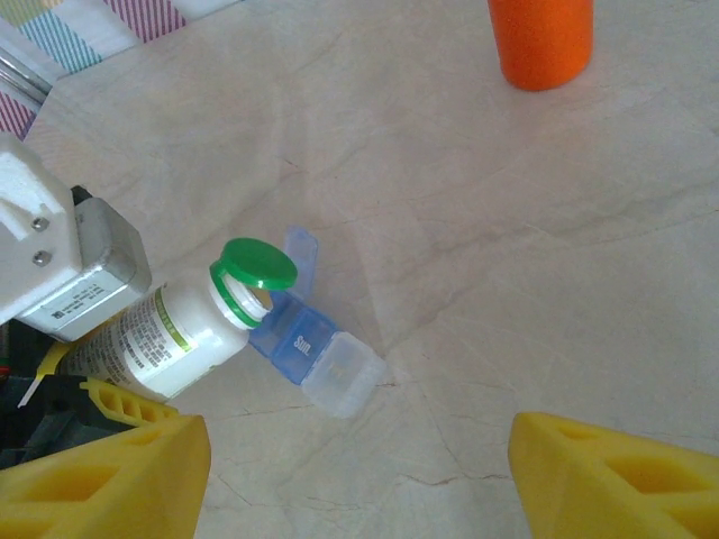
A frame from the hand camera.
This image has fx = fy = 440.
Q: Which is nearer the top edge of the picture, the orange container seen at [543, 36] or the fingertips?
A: The orange container seen at [543, 36] is nearer the top of the picture than the fingertips.
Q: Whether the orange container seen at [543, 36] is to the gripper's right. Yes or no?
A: Yes.
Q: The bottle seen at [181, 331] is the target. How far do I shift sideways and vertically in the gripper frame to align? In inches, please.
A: Move the gripper 3.2 inches left and 1.6 inches down.
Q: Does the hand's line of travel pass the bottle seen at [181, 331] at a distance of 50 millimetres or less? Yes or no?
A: No.
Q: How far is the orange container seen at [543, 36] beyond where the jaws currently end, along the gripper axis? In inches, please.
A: The orange container seen at [543, 36]: 8.1 inches.
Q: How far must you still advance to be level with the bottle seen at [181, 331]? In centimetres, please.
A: The bottle seen at [181, 331]: 10.0 centimetres.
